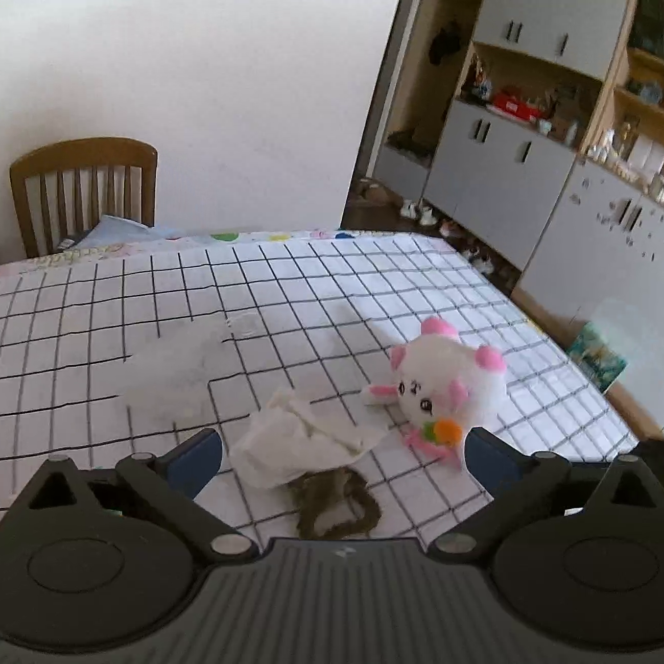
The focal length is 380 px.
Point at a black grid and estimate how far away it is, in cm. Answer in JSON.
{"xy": [31, 347], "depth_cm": 30.0}
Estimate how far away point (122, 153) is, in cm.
76.8
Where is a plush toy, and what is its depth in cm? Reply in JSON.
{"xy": [451, 386], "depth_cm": 29.4}
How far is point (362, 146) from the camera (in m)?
2.939
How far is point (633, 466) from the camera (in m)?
0.076
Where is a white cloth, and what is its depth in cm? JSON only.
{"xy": [286, 443], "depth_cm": 25.4}
